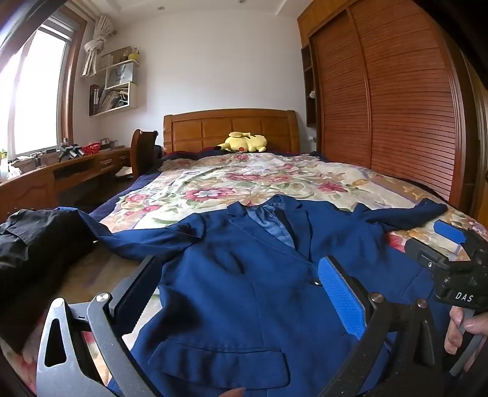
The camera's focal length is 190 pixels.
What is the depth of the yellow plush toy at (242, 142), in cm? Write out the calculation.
Physical size ≈ 37.0 cm
Endpoints: (225, 141), (266, 144)
Size in pixels = √((266 - 225)² + (144 - 141)²) = 41 px
Distance = focal length · physical size / size in pixels = 190 · 37.0 / 41 = 171.5 cm
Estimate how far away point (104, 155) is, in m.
1.225
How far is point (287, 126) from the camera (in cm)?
181.8
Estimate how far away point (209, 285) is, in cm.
24.6
